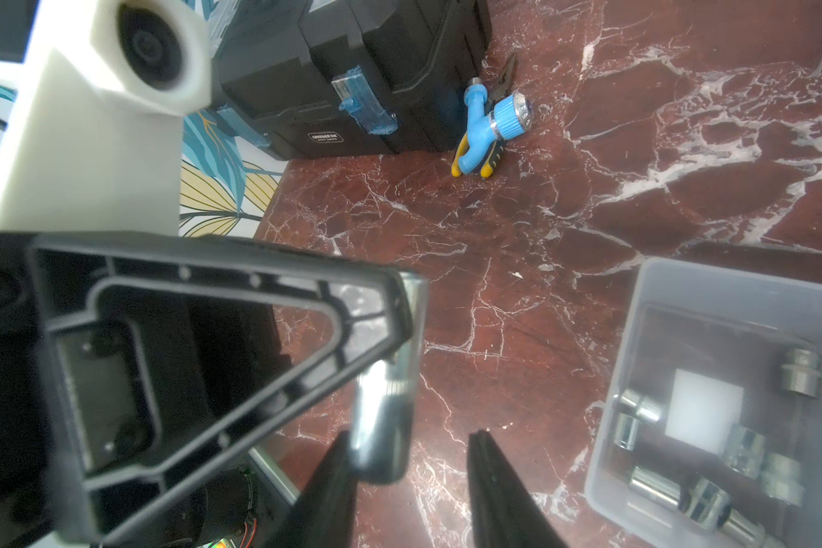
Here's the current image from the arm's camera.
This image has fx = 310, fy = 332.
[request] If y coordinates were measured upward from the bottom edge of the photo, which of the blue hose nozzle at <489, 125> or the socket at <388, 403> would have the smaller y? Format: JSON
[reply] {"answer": "the socket"}
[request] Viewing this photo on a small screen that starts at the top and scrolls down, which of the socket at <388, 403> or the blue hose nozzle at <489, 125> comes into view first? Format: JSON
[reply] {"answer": "the blue hose nozzle"}
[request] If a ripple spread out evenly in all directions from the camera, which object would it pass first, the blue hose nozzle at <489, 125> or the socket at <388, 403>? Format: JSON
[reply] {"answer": "the socket"}
